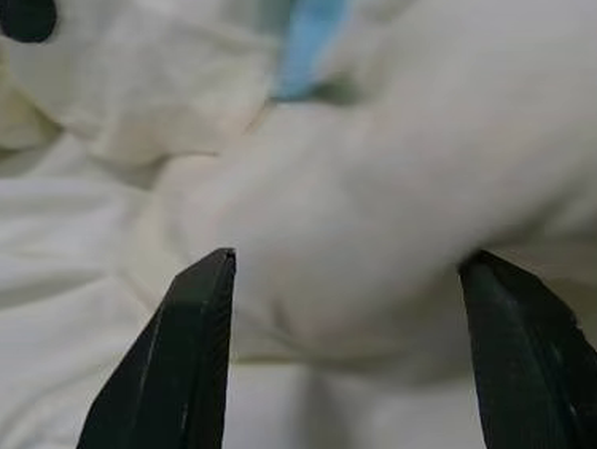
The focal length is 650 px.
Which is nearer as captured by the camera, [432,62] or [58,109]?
[432,62]

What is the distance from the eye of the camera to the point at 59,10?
17.0 cm

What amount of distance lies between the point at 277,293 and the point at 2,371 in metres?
0.081

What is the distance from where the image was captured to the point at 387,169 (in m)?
0.106

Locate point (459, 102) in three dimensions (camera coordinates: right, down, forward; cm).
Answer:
(2.5, -1.9, 10.0)

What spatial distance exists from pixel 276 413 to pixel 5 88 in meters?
0.128

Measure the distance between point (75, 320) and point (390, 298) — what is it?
93mm

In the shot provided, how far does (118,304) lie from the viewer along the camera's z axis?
0.553 ft

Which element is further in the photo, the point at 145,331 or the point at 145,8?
the point at 145,8

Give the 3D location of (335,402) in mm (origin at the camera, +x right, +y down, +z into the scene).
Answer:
(8, 40, 146)

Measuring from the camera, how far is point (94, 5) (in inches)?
6.60

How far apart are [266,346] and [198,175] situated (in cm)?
4.8

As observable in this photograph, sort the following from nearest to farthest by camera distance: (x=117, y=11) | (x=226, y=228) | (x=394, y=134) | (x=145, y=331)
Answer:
(x=145, y=331) < (x=394, y=134) < (x=226, y=228) < (x=117, y=11)

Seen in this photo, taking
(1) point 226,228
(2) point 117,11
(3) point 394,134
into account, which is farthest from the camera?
(2) point 117,11

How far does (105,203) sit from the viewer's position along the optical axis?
0.623 ft

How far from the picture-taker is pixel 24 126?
0.649 feet

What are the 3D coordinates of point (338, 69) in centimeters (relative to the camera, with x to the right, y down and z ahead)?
(0.9, -3.6, 14.5)

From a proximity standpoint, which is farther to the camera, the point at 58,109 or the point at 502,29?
the point at 58,109

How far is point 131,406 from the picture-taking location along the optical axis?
0.243 ft

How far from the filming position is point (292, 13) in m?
0.160

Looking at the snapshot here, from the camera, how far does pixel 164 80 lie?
0.170 metres

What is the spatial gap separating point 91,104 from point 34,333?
6.5 cm

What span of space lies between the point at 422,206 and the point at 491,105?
0.062ft
